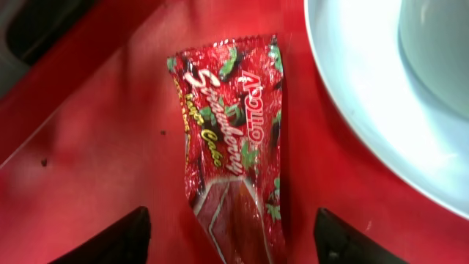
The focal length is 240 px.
Prompt: How far left or right of the fingertips is the cup?
A: 92 millimeters left B: 92 millimeters right
Response: B

Prompt: Along the direction of approach, how far does the cup lie ahead of the tips?
A: 49 millimeters B: 212 millimeters C: 23 millimeters D: 101 millimeters
Response: A

Prompt: wrist camera vertical offset from the gripper's centerline to the cup
A: 73 millimeters down B: 73 millimeters up
Response: B

